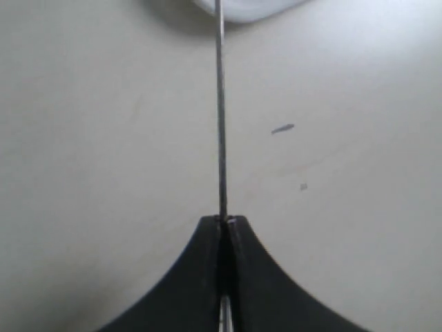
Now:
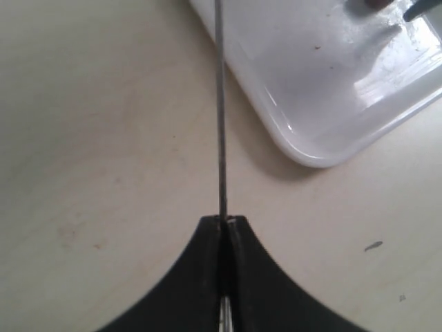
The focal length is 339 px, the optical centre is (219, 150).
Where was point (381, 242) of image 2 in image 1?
[292, 125]
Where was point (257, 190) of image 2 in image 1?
[146, 39]
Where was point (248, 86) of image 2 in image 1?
out of view
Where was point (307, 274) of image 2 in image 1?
[200, 152]
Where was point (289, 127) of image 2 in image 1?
out of view
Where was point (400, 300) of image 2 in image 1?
[302, 188]
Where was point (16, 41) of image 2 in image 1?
out of view
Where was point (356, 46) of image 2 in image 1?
out of view
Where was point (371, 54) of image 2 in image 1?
out of view
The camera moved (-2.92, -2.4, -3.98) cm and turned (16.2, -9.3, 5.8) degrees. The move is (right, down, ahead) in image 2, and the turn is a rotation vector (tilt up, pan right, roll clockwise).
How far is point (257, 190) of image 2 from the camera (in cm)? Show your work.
Match in image 1: (146, 39)
Lens distortion: small
Corrected for the turn = (146, 39) rotated by (-16.2, 9.3, -5.8) degrees = (199, 145)
Shift in x = 199 - 257 = -58 px
Pixels from centre = 199 - 219 = -20 px
Depth = (focal length * move right - pixels from centre * move ahead) / shift = (339 * (-2.92) - (-20) * (-3.98)) / (-58) = (-989.88 - 79.6) / (-58) = -1069.48 / (-58) = 18.4 cm
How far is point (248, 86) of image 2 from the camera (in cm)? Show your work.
Match in image 1: out of view, so can't triangulate
Depth ~ 19.3 cm
